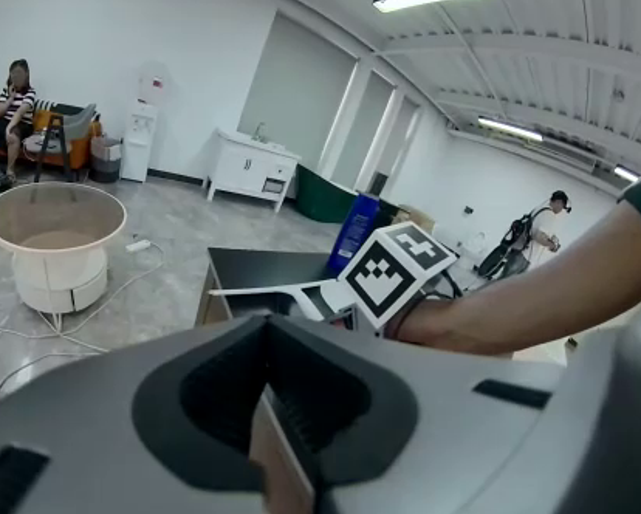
(1) Seen from the camera, which is farther off, pixel x=267, y=11 or pixel x=141, y=59? Reply in plain English.
Solution: Pixel x=267, y=11 is more distant.
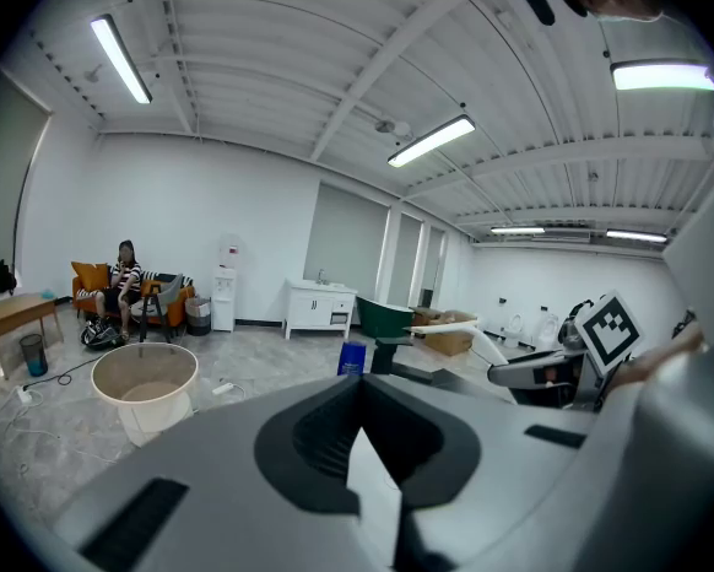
(2) Seen from the camera, which is farther off, pixel x=347, y=130 or pixel x=249, y=225? Reply in plain English.
Solution: Pixel x=249, y=225 is more distant.
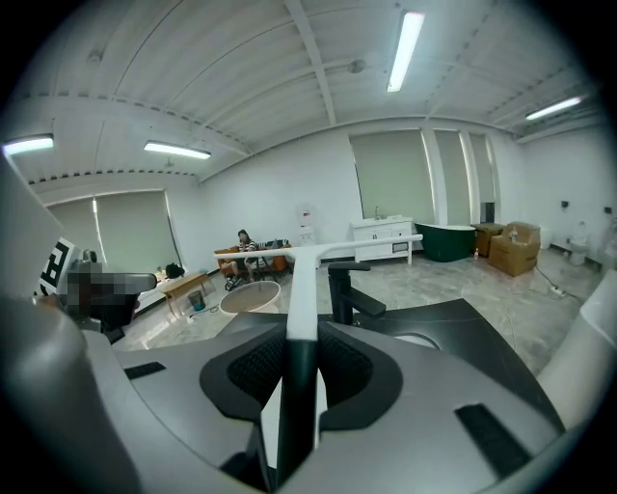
(3) Seen from the camera, which is farther off, pixel x=359, y=278 or pixel x=265, y=176? Reply in plain English.
Solution: Pixel x=265, y=176 is more distant.
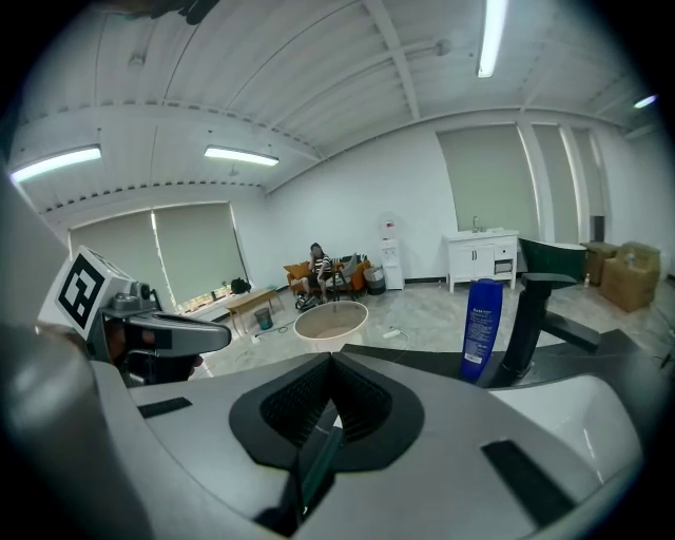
(4) Seen from the camera, which is farther off, pixel x=314, y=228 or pixel x=345, y=194? Reply in plain English.
Solution: Pixel x=314, y=228 is more distant.
